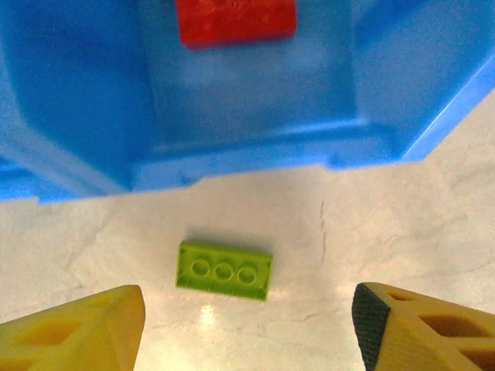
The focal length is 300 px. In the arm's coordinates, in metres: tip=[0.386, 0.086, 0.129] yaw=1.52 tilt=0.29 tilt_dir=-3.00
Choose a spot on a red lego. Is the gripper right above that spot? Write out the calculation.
Red lego: pixel (210, 23)
Going straight down, the gripper lands at: (257, 209)
Gap right in the image ≈ -0.025 m
Gap up in the image ≈ 0.111 m
Image right, in the arm's axes = (cos(yaw), sin(yaw)) = (cos(1.52), sin(1.52)) = (0.051, 0.999)
Image up, in the arm's axes = (-sin(yaw), cos(yaw)) = (-0.999, 0.051)
Move = gap right · image right + gap up · image up = -0.025 · (0.051, 0.999) + 0.111 · (-0.999, 0.051) = (-0.112, -0.019) m
New position = tip + move = (0.386, 0.086) + (-0.112, -0.019) = (0.274, 0.067) m
Length of the move = √((-0.112)² + (-0.019)²) = 0.114 m
Lined up (within 0.02 m)? 0.114 ≥ 0.02, so no
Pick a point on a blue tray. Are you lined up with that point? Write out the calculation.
Blue tray: pixel (112, 110)
Going straight down, the gripper lands at: (257, 209)
Gap right in the image ≈ -0.066 m
Gap up in the image ≈ 0.063 m
Image right, in the arm's axes = (cos(yaw), sin(yaw)) = (cos(1.52), sin(1.52)) = (0.051, 0.999)
Image up, in the arm's axes = (-sin(yaw), cos(yaw)) = (-0.999, 0.051)
Move = gap right · image right + gap up · image up = -0.066 · (0.051, 0.999) + 0.063 · (-0.999, 0.051) = (-0.066, -0.063) m
New position = tip + move = (0.386, 0.086) + (-0.066, -0.063) = (0.320, 0.023) m
Length of the move = √((-0.066)² + (-0.063)²) = 0.091 m
Lined up (within 0.02 m)? 0.091 ≥ 0.02, so no
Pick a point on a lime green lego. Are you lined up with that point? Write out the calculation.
Lime green lego: pixel (210, 268)
Going straight down, the gripper lands at: (257, 209)
Gap right in the image ≈ -0.032 m
Gap up in the image ≈ -0.041 m
Image right, in the arm's axes = (cos(yaw), sin(yaw)) = (cos(1.52), sin(1.52)) = (0.051, 0.999)
Image up, in the arm's axes = (-sin(yaw), cos(yaw)) = (-0.999, 0.051)
Move = gap right · image right + gap up · image up = -0.032 · (0.051, 0.999) + (-0.041) · (-0.999, 0.051) = (0.039, -0.034) m
New position = tip + move = (0.386, 0.086) + (0.039, -0.034) = (0.425, 0.052) m
Length of the move = √(0.039² + (-0.034)²) = 0.052 m
Lined up (within 0.02 m)? 0.052 ≥ 0.02, so no
